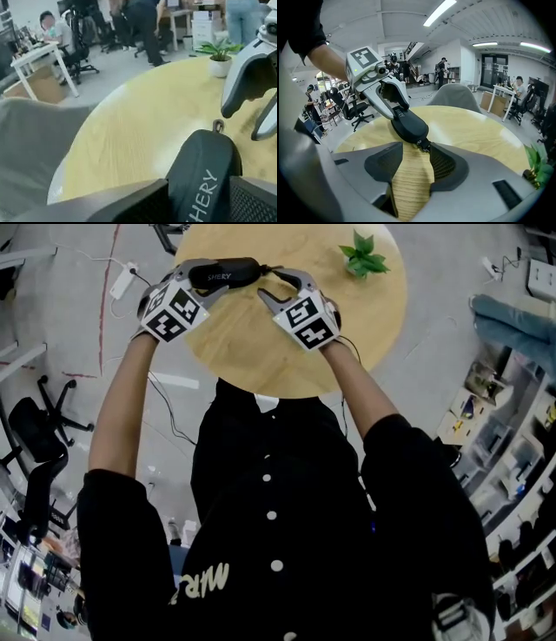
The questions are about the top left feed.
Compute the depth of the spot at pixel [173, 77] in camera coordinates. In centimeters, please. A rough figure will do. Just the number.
35
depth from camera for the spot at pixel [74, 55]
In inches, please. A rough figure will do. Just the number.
98
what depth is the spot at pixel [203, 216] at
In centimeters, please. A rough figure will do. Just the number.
8
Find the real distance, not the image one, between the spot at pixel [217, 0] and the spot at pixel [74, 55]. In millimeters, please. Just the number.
2659
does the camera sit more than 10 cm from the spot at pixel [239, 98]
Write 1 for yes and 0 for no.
1
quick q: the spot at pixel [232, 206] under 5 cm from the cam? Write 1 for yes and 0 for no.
0
